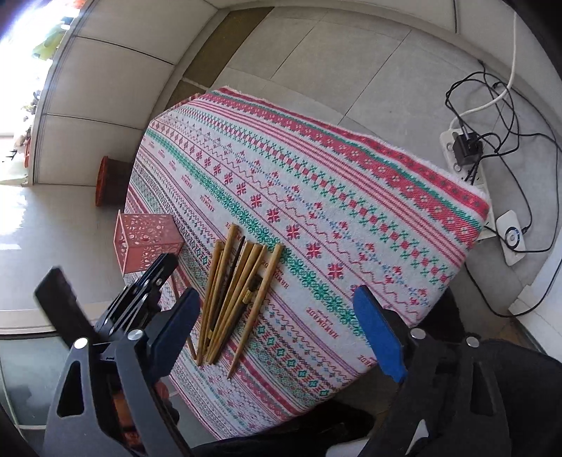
Relative to the camera, the basket at (147, 239) sits at a depth of 286 millimeters.
Ranking point (346, 82) and point (213, 383) by depth, the farther comes out as point (346, 82).
The chopsticks at (239, 281) appears at a camera distance of 255 millimeters.
